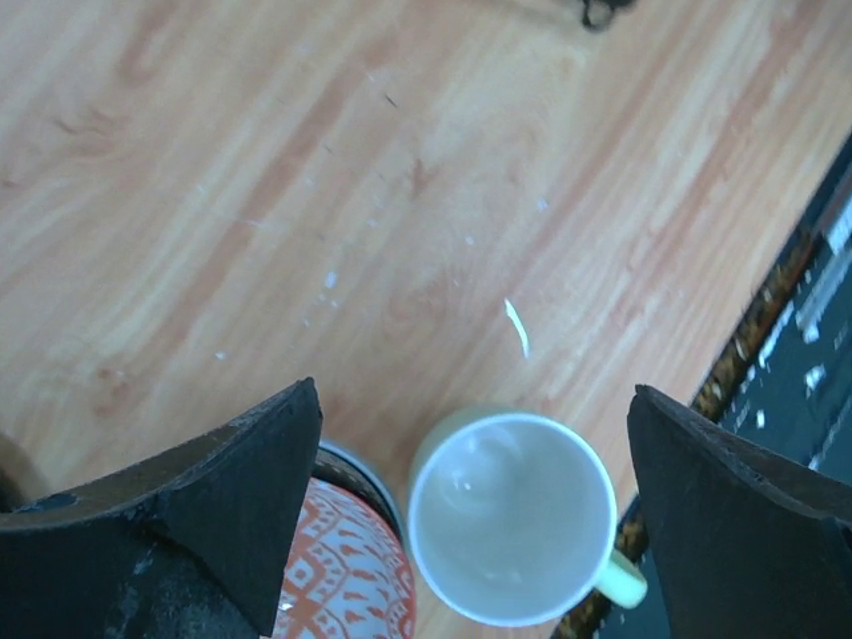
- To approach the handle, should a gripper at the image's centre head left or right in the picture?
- right
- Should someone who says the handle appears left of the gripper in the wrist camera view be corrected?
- yes
